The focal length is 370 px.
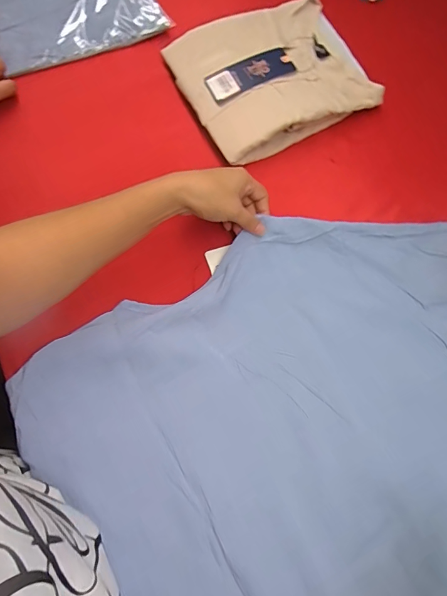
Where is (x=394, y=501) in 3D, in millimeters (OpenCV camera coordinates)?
(177, 210, 373)

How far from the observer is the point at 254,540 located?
0.361 metres

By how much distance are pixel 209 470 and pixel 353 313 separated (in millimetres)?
247

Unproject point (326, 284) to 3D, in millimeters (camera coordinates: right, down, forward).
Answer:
(128, -16, 454)

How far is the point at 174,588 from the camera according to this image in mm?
347

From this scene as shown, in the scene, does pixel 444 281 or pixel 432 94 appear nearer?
pixel 444 281

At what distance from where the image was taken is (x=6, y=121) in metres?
0.503

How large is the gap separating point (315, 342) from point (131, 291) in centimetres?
22.6

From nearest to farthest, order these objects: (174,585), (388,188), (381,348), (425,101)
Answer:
(174,585)
(381,348)
(388,188)
(425,101)

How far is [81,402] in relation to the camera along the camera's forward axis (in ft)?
1.301

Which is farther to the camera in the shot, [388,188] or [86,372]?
[388,188]

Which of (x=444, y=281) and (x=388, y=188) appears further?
(x=388, y=188)

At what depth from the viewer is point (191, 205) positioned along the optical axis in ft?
1.285

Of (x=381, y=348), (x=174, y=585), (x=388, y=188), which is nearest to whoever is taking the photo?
(x=174, y=585)

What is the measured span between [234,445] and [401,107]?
531 mm

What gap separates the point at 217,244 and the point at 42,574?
35.2 cm

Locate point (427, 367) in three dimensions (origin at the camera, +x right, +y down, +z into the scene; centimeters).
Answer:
(23.6, 8.1, 42.1)

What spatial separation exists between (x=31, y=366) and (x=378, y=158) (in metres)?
0.518

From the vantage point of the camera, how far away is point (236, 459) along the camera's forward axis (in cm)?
39.1

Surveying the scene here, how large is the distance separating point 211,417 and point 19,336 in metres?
0.228

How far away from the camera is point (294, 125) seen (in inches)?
19.41

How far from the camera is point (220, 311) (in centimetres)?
42.8

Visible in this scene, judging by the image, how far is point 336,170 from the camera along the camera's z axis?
0.512m
